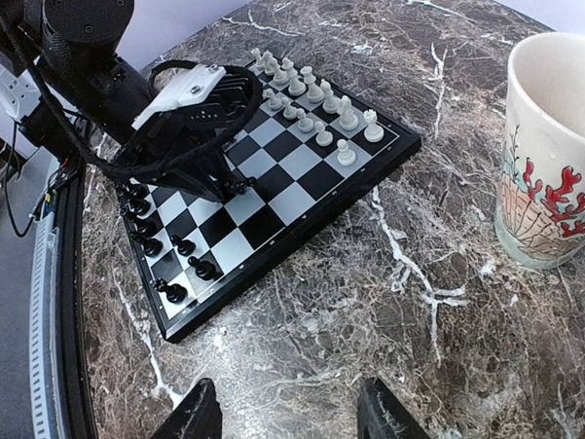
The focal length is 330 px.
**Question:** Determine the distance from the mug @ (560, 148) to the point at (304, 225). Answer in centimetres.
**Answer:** 19.4 centimetres.

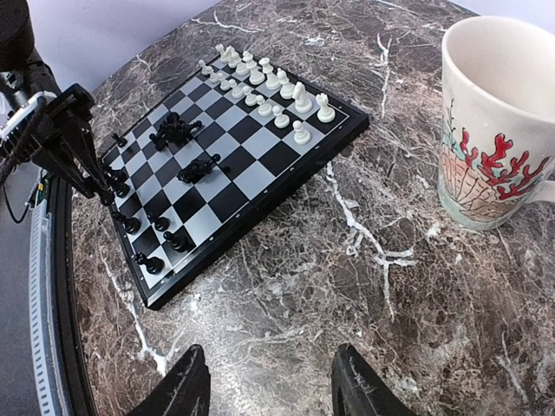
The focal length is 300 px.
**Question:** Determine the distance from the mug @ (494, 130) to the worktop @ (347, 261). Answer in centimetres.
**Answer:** 15.0 centimetres.

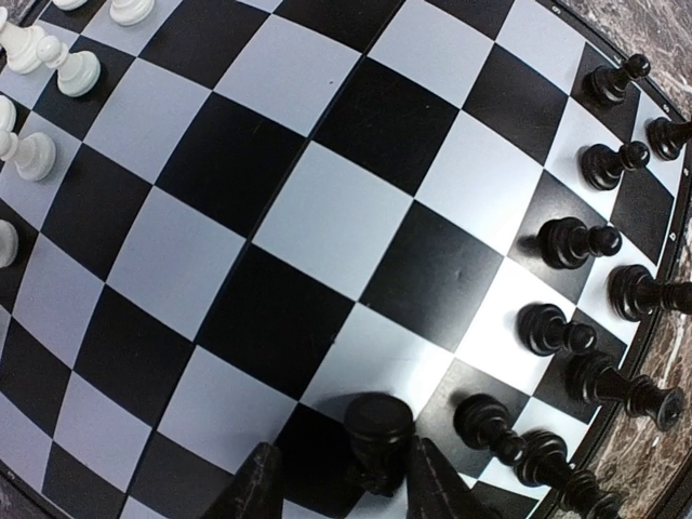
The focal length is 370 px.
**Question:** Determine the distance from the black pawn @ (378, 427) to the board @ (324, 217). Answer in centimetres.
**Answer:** 5.5 centimetres.

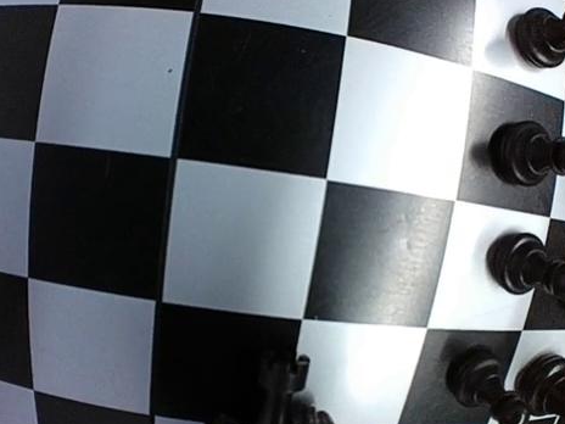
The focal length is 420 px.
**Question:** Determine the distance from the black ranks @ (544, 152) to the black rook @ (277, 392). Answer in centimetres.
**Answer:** 7.9 centimetres.

